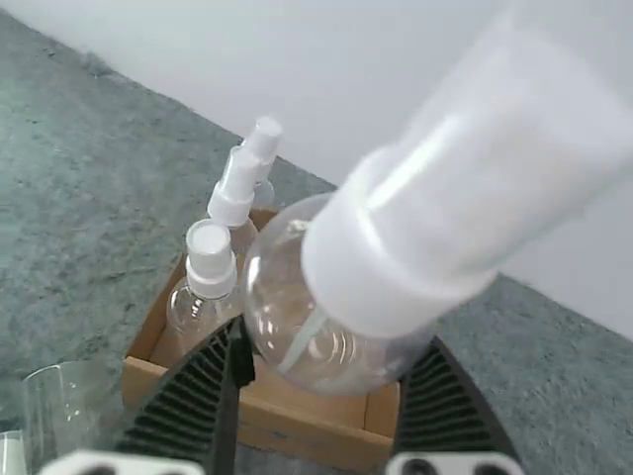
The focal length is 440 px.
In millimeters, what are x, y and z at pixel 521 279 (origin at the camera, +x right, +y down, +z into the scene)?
(215, 45, 490)

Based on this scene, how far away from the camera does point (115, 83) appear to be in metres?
0.530

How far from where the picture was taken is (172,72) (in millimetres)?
513

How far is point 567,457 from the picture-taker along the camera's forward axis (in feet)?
1.177

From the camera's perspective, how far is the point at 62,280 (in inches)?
12.87

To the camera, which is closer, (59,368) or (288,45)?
(59,368)

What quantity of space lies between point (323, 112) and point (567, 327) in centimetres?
33.8

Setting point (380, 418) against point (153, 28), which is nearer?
point (380, 418)

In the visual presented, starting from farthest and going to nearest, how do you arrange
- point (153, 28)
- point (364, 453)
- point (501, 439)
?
1. point (153, 28)
2. point (364, 453)
3. point (501, 439)

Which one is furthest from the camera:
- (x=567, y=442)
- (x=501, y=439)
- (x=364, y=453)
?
(x=567, y=442)

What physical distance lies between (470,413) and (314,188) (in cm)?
42.9

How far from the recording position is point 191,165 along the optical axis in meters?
0.466

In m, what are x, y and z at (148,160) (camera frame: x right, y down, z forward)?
(-0.178, -0.078, 0.451)

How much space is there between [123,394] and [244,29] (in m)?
0.354

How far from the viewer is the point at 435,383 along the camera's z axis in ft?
0.321

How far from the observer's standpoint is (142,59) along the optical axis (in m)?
0.518

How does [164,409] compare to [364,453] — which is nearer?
[164,409]

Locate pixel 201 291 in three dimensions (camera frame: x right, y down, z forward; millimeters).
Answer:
(-61, 26, 220)

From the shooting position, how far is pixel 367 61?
42.1cm

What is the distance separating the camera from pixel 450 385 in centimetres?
9.6

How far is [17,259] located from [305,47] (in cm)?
30.8

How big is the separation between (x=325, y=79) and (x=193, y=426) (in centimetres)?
41.0

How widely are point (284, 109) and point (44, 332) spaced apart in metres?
0.312
